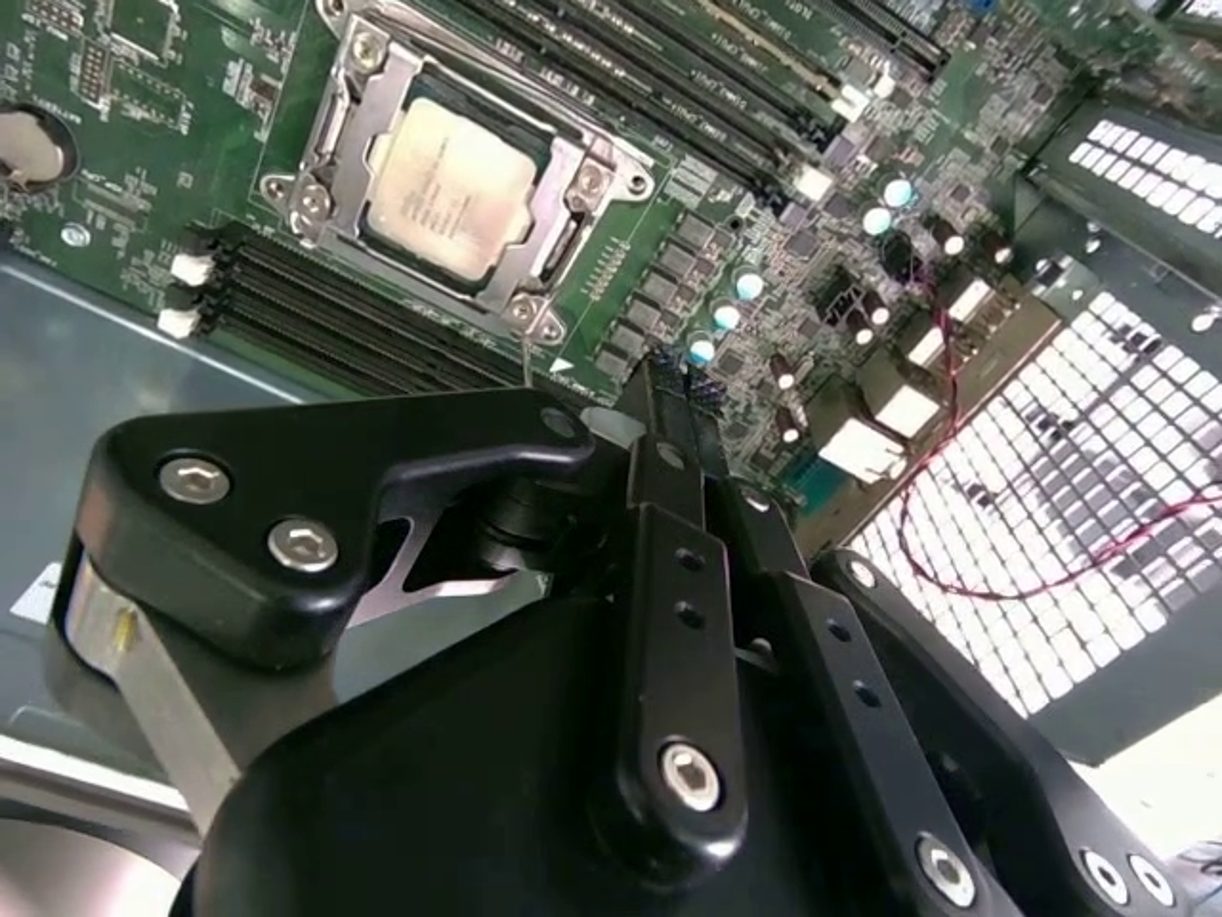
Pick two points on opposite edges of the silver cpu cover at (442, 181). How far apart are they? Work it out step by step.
Physical size ≈ 7.4 cm
Edge pixels: (393, 280), (503, 61)
Apparent size = √((503 − 393)² + (280 − 61)²) = 245 px
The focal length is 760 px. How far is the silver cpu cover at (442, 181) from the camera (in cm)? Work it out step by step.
Depth = focal length × physical size / apparent size = 760 × 7.4 / 245 = 23.0 cm
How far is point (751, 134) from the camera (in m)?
0.21
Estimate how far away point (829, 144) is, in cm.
20.0
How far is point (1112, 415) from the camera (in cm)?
18.1
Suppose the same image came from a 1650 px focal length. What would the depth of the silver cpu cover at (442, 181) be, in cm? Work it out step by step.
Depth = focal length × physical size / apparent size = 1650 × 7.4 / 245 = 49.8 cm
